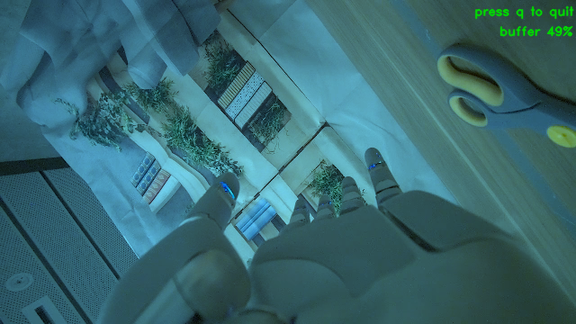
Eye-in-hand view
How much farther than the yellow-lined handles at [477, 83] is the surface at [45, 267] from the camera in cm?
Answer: 97.5 cm
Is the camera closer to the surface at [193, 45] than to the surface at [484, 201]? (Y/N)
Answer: N
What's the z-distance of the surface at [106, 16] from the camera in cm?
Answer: 58.6 cm
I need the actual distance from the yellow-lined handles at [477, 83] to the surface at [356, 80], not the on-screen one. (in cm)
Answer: 31.6 cm
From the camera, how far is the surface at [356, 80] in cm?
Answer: 47.2 cm
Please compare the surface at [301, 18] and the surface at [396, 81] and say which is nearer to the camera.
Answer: The surface at [396, 81]
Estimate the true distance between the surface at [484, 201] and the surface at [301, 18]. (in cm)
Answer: 50.0 cm
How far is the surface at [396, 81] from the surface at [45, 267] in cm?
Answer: 188.3 cm
